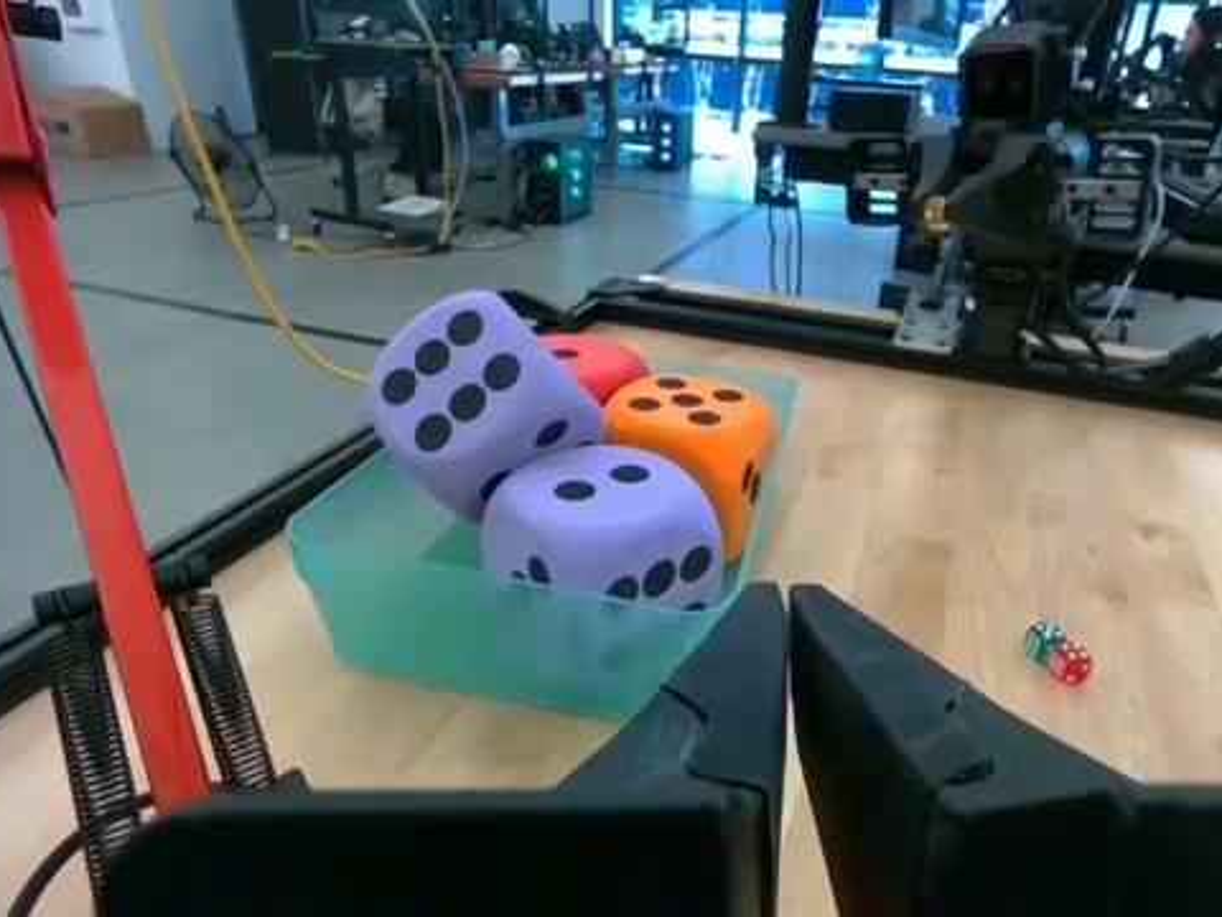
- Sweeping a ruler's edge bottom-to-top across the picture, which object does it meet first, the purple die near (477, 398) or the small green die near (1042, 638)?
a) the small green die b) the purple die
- a
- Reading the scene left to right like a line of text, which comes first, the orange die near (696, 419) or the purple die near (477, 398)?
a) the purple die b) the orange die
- a
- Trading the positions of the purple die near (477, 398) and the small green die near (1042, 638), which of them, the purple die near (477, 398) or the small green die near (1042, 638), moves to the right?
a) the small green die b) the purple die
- b
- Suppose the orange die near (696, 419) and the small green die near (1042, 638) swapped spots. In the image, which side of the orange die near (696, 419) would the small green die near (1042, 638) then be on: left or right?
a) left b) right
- a
